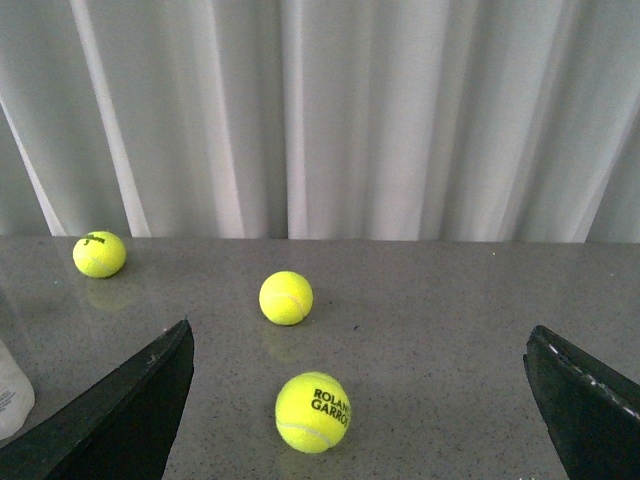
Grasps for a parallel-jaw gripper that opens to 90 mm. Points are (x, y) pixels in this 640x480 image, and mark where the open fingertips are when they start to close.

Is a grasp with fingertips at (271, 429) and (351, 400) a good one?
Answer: Yes

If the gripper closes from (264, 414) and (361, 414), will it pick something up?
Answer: Yes

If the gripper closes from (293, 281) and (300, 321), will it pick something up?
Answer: Yes

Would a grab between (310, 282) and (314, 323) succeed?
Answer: No

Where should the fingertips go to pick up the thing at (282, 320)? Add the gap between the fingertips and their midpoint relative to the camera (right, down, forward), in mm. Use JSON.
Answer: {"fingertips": [[253, 303], [318, 295]], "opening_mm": 83, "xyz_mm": [-43, 69, 506]}

